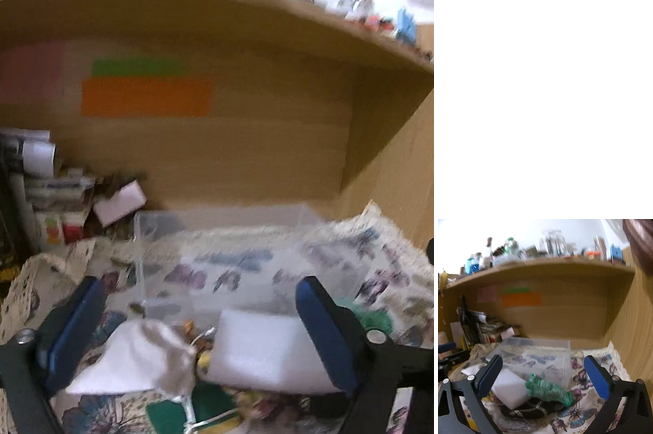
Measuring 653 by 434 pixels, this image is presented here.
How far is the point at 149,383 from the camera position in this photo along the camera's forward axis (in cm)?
16.4

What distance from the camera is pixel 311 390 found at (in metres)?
0.18

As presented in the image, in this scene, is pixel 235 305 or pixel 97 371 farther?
pixel 235 305

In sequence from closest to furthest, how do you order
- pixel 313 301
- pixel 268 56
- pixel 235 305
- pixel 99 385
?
pixel 313 301
pixel 99 385
pixel 235 305
pixel 268 56

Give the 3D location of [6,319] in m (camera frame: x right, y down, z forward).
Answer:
(-0.234, 0.119, 0.228)

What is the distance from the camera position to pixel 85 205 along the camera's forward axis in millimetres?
338

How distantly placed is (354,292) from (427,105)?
335mm

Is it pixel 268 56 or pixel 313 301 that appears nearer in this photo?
pixel 313 301

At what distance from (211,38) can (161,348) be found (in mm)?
411

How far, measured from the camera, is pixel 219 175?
494mm

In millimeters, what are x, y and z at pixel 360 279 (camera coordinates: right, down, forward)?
(176, 77, 299)

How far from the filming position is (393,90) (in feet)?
1.32

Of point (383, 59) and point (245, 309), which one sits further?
point (383, 59)

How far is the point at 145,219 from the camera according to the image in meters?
0.36

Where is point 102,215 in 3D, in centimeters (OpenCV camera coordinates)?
(-16.2, -0.1, 36.9)

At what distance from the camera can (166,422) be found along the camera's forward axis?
0.17m

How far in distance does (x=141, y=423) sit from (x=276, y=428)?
0.370 ft

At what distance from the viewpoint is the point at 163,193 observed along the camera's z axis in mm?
474

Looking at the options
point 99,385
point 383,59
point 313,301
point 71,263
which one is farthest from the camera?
point 383,59

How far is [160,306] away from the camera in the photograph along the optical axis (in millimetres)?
230

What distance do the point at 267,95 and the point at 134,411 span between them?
496 mm

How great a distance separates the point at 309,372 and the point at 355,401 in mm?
152

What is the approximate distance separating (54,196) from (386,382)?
0.35 metres
